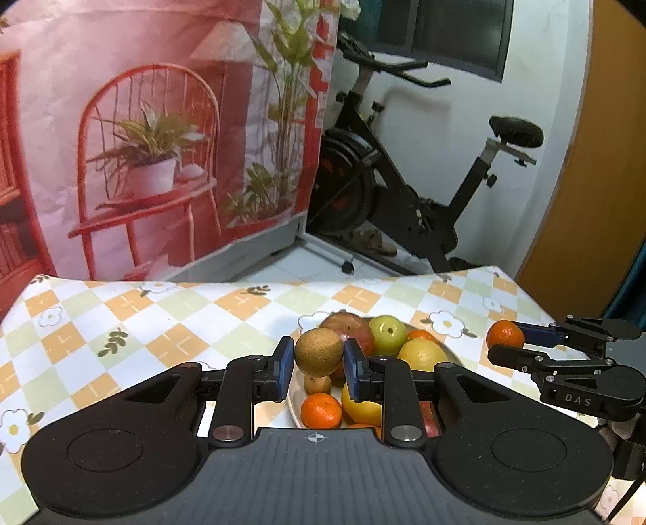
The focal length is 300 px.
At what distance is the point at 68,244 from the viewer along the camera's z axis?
0.520 m

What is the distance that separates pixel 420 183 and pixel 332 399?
4.332 ft

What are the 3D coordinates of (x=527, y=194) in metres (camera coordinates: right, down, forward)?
(0.942, -0.351, 1.076)

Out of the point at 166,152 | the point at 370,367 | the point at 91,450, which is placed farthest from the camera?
the point at 166,152

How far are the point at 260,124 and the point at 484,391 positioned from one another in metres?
0.980

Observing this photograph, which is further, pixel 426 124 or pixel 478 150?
pixel 426 124

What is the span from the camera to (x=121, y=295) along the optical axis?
357 millimetres

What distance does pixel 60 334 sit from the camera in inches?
10.81

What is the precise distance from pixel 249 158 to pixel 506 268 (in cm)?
123.2

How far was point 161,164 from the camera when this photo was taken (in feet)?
2.164

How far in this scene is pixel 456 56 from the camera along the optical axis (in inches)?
42.01

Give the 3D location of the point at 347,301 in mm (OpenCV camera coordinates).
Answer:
(42, 39, 421)

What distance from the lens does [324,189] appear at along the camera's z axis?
1328 mm

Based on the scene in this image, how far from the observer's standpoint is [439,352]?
277 millimetres

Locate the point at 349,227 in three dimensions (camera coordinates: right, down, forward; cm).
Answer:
(14.7, -21.3, 137.8)

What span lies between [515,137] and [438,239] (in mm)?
521

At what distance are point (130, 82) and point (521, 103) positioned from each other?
4.578 ft

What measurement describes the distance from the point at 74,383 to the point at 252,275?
3.327ft

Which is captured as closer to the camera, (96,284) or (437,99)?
(96,284)

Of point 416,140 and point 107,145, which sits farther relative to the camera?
point 416,140

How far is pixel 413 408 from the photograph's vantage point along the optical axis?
7.1cm

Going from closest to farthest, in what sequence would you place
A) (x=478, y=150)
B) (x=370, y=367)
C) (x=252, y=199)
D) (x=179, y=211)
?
(x=370, y=367), (x=179, y=211), (x=252, y=199), (x=478, y=150)

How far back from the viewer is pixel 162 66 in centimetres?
51.1
